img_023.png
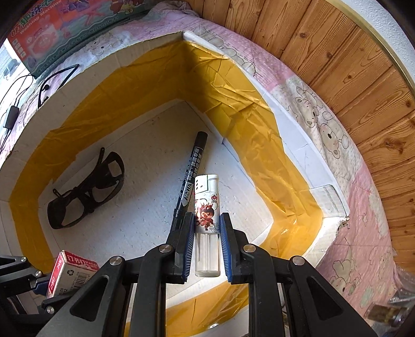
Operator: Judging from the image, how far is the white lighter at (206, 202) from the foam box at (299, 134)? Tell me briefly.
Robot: Looks like 8.4 cm.
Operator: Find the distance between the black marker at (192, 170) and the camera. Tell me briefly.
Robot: Maybe 18.8 cm.
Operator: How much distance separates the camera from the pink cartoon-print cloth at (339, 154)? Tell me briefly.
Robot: 24.1 cm, roughly.
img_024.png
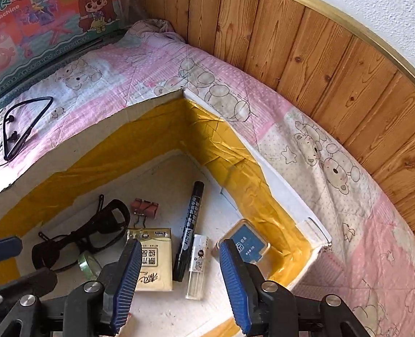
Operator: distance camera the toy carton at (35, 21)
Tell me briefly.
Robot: Looks like 34.8 cm.
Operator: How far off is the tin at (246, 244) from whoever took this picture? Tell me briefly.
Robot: Around 22.5 cm.
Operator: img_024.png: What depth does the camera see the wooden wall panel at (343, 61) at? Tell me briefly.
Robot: 29.9 cm or so.
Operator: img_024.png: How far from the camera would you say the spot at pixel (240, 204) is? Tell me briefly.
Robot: About 27.4 cm from the camera.
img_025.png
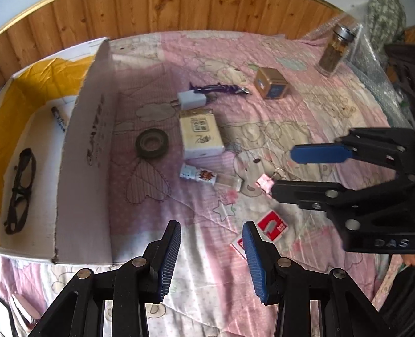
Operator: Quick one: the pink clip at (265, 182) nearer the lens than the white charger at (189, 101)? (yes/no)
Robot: yes
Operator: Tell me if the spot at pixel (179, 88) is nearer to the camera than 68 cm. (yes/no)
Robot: yes
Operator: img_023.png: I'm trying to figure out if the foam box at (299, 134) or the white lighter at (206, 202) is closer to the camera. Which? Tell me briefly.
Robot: The foam box.
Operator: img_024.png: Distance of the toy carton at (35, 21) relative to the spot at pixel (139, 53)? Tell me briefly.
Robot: Roughly 31.3 cm in a straight line.
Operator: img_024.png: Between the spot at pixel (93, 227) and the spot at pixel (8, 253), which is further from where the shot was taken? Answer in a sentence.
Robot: That would be the spot at pixel (93, 227).
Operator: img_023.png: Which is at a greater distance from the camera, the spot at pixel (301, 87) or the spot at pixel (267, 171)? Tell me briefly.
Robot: Farther: the spot at pixel (301, 87)
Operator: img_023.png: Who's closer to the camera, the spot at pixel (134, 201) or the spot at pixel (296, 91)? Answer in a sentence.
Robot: The closer one is the spot at pixel (134, 201).
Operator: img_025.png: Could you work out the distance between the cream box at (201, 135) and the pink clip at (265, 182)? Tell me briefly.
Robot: Close to 10.9 cm.
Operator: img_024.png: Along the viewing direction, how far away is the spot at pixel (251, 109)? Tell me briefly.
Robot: 39.9 cm.
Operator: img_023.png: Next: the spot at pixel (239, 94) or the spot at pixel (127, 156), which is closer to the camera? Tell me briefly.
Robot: The spot at pixel (239, 94), it seems.
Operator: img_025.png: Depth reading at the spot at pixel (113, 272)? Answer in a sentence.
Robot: The depth is 7.0 cm.
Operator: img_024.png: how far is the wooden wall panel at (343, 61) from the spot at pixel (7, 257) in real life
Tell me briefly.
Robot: Estimated: 50.3 cm.
